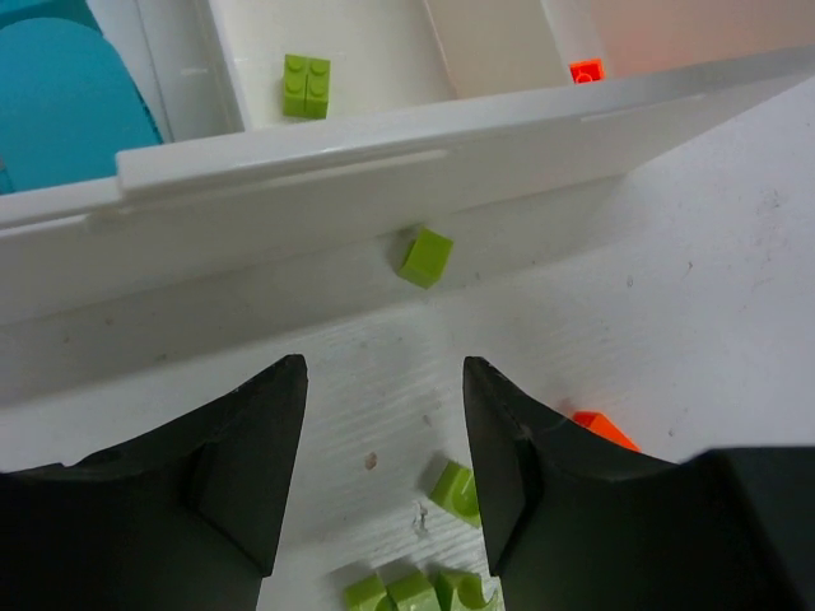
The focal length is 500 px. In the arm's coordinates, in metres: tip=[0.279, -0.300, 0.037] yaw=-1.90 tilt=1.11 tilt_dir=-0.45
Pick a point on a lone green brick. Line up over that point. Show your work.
Lone green brick: at (425, 255)
Going straight down, the gripper lands at: (376, 374)
Error right in the picture ~ 0.015 m
Error up in the picture ~ 0.040 m
Picture right, in the arm's axes = (cos(yaw), sin(yaw)) = (cos(-1.90), sin(-1.90)) = (-0.323, -0.946)
Picture up, in the arm's axes = (-sin(yaw), cos(yaw)) = (0.946, -0.323)
Move = error right * picture right + error up * picture up = 0.015 * (-0.323, -0.946) + 0.040 * (0.946, -0.323) = (0.033, -0.027) m
Target = tip + move = (0.279, -0.300) + (0.033, -0.027) = (0.312, -0.327) m
Distance to move = sqrt(0.033**2 + (-0.027)**2) = 0.043 m
Lined up already (within 0.02 m)? 0.043 >= 0.02, so no
